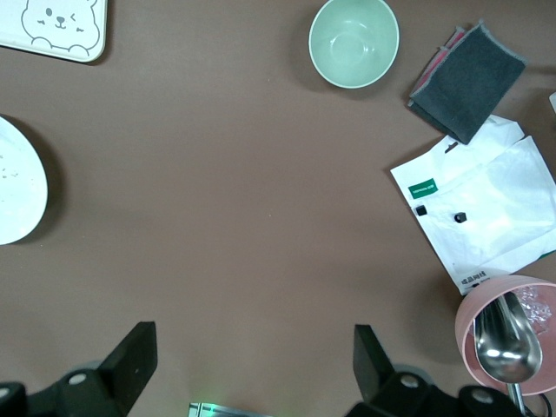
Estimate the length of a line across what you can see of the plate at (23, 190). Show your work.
Real size ≈ 16.3 cm
Edge pixels: (23, 135), (23, 236)
Size in pixels = 236 − 135 = 101 px
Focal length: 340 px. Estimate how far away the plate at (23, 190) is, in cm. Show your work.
Depth = focal length × real size / size in pixels = 340 × 16.3 / 101 = 54.9 cm
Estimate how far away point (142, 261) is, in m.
0.593
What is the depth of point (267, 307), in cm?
60.8
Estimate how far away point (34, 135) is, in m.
0.544
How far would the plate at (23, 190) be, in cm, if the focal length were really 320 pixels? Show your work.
Depth = focal length × real size / size in pixels = 320 × 16.3 / 101 = 51.6 cm
